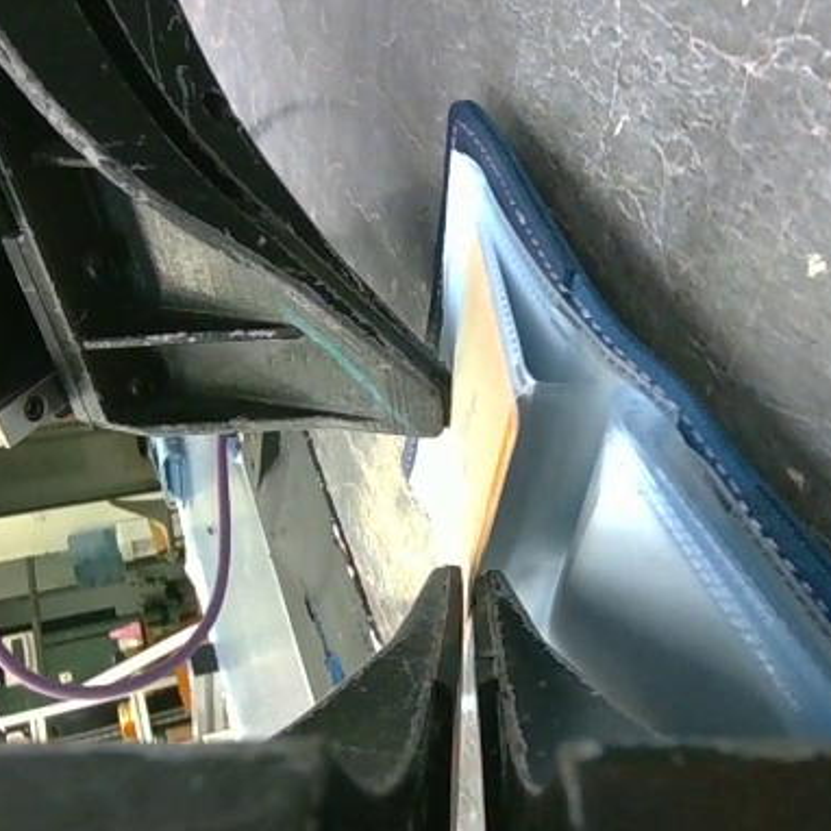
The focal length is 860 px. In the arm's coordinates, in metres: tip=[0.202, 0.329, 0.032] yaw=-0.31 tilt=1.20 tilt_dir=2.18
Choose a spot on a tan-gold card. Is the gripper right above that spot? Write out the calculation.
Tan-gold card: pixel (486, 431)
Where the gripper would land: (570, 565)
Gap right in the image ≈ -0.001 m
Gap up in the image ≈ 0.027 m
Image right, in the arm's axes = (cos(yaw), sin(yaw)) = (cos(-0.31), sin(-0.31)) = (0.952, -0.305)
Image up, in the arm's axes = (-sin(yaw), cos(yaw)) = (0.305, 0.952)
Move = gap right * image right + gap up * image up = -0.001 * (0.952, -0.305) + 0.027 * (0.305, 0.952) = (0.007, 0.026) m
New position = tip + move = (0.202, 0.329) + (0.007, 0.026) = (0.209, 0.355) m
Length of the move = sqrt(0.007^2 + 0.026^2) = 0.027 m
Lined up (within 0.02 m)? 0.027 >= 0.02, so no
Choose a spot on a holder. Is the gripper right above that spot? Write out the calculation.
Holder: pixel (742, 551)
Where the gripper would land: (570, 565)
Gap right in the image ≈ 0.052 m
Gap up in the image ≈ 0.022 m
Image right, in the arm's axes = (cos(yaw), sin(yaw)) = (cos(-0.31), sin(-0.31)) = (0.952, -0.305)
Image up, in the arm's axes = (-sin(yaw), cos(yaw)) = (0.305, 0.952)
Move = gap right * image right + gap up * image up = 0.052 * (0.952, -0.305) + 0.022 * (0.305, 0.952) = (0.056, 0.005) m
New position = tip + move = (0.202, 0.329) + (0.056, 0.005) = (0.258, 0.334) m
Length of the move = sqrt(0.056^2 + 0.005^2) = 0.056 m
Lined up (within 0.02 m)? 0.056 >= 0.02, so no
